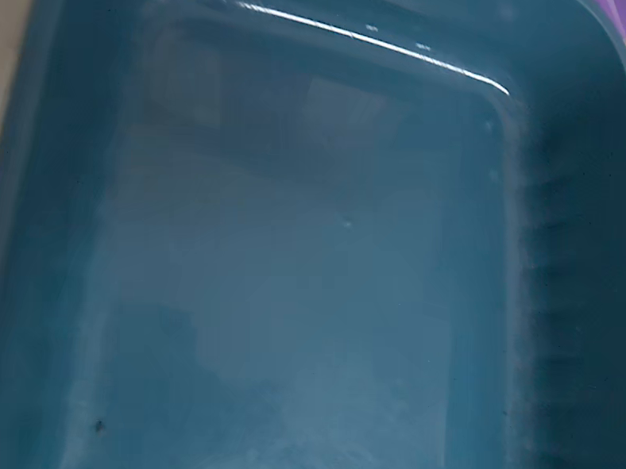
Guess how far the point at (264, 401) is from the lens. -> 233 mm from the camera.
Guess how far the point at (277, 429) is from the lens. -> 234 mm from the camera.
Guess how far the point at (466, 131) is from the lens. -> 271 mm from the camera.
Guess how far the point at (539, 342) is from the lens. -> 267 mm from the camera.
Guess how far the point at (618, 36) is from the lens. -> 236 mm from the camera.
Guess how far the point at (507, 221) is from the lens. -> 274 mm from the camera.
